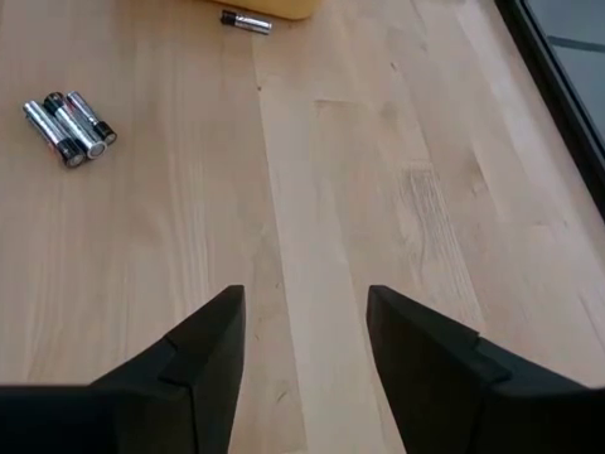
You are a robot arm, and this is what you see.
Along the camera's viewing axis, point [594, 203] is 0.387 metres out.
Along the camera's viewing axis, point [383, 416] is 0.242 metres out.
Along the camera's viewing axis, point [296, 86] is 0.339 metres out.
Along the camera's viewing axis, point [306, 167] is 0.305 metres out.
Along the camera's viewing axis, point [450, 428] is 0.069 metres out.
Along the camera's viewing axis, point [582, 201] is 0.385 metres out.
